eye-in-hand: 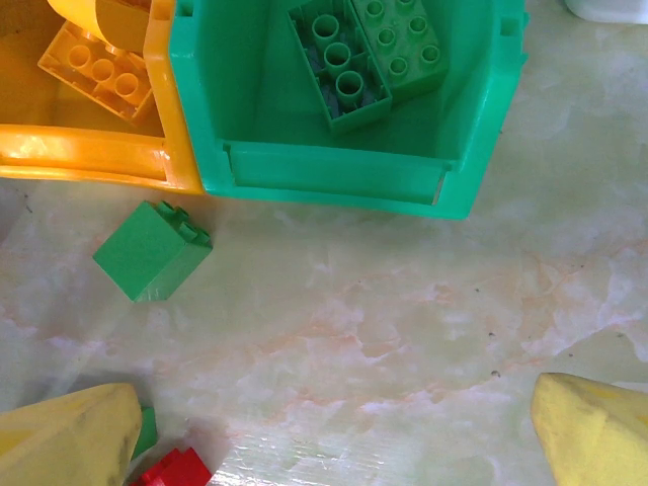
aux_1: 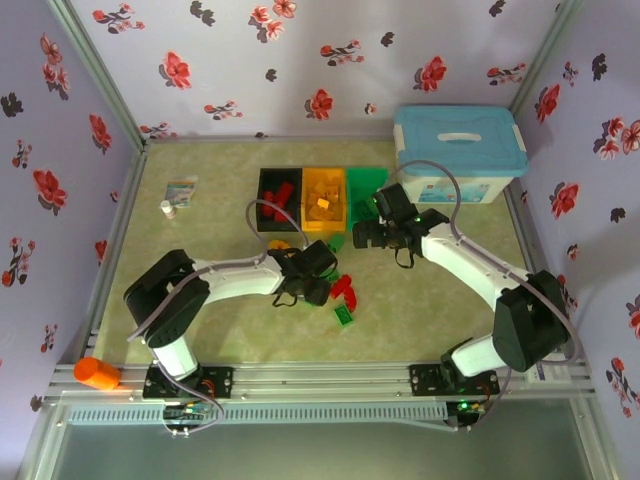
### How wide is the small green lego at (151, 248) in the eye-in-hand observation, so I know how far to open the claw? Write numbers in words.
Two inches

